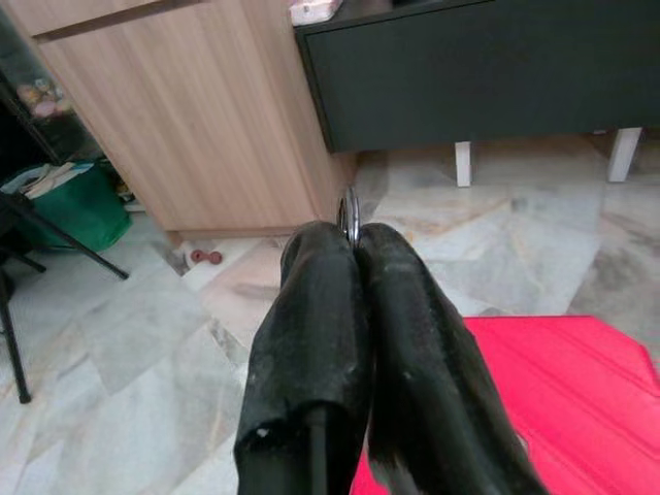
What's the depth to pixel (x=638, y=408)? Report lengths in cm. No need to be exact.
About 33cm.

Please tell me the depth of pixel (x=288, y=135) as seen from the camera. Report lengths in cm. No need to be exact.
About 96cm.

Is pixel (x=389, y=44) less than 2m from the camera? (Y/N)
Y.

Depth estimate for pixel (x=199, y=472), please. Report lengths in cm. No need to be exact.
About 83cm.

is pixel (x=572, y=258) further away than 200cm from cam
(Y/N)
N.

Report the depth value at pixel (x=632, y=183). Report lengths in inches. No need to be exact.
About 42in.

